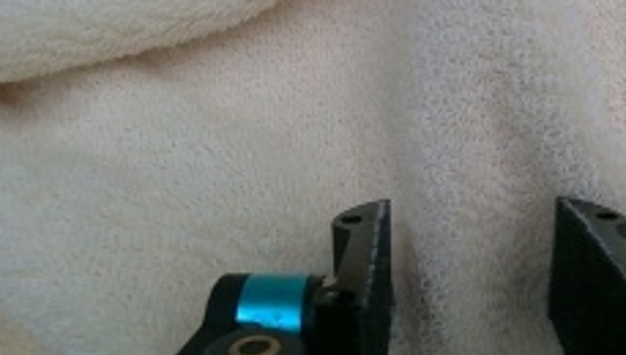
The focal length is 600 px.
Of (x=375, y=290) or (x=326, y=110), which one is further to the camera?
(x=326, y=110)

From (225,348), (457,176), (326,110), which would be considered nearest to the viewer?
(225,348)

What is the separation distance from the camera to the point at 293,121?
12.8 centimetres

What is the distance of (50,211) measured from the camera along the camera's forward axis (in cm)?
11.5

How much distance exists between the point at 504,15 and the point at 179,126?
0.225 ft

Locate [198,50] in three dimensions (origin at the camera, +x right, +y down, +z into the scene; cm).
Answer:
(-2.5, -2.8, 14.2)

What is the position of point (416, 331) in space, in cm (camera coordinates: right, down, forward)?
(1.9, 2.8, 10.3)

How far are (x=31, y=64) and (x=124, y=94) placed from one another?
0.019m

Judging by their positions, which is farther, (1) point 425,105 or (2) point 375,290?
(1) point 425,105

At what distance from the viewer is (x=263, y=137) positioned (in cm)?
12.6

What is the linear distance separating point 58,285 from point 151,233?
0.017m

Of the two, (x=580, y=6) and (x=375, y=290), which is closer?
(x=375, y=290)

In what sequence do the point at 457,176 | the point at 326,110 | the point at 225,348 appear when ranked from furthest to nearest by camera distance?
the point at 326,110 → the point at 457,176 → the point at 225,348

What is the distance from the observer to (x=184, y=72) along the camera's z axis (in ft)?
0.457

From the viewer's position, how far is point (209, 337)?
7.7cm

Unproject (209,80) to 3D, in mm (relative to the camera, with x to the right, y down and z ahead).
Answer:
(-22, -21, 138)

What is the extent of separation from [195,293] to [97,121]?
0.151 ft

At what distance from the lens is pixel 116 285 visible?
0.352 ft

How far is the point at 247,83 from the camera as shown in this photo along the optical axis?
136 millimetres

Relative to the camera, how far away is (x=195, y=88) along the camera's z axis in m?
0.136

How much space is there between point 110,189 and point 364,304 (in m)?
0.066

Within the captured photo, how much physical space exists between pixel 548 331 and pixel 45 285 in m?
0.086

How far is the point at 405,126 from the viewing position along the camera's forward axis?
11.3 centimetres
